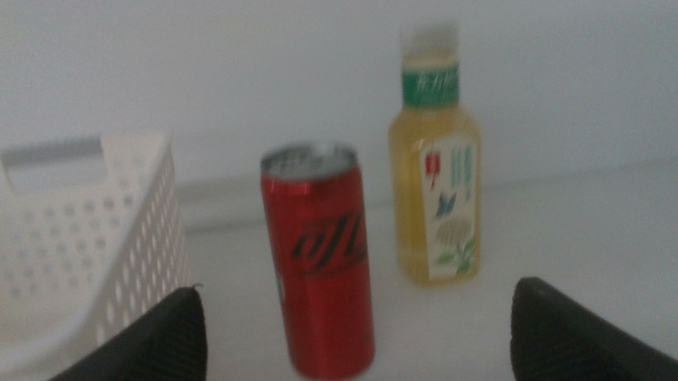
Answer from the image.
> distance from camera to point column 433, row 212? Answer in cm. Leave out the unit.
37.5
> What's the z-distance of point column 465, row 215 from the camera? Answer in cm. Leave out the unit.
38.1
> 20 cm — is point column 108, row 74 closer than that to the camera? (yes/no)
No
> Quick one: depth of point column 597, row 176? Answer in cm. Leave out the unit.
58.2
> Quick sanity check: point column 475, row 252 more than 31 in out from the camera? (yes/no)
No
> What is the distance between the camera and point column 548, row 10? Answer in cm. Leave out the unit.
49.2
